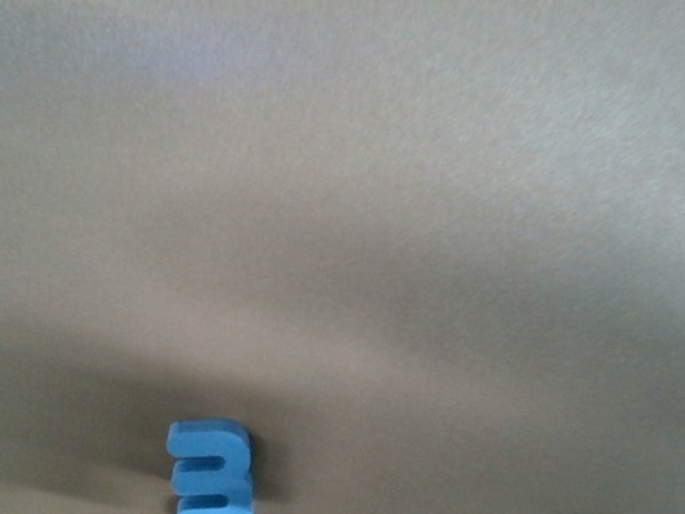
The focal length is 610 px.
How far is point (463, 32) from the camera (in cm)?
14.7
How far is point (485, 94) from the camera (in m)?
0.15
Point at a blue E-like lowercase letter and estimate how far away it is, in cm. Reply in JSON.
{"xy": [210, 474], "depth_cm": 18.2}
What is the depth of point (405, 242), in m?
0.17
